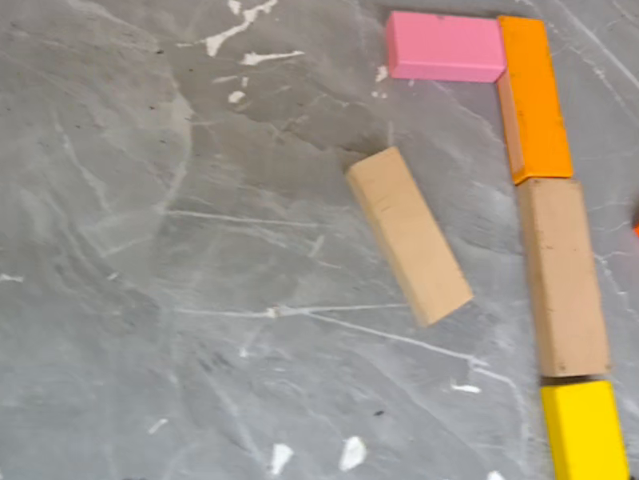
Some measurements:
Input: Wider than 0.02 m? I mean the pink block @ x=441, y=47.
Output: Yes.
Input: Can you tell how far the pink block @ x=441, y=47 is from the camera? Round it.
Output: 0.27 m.
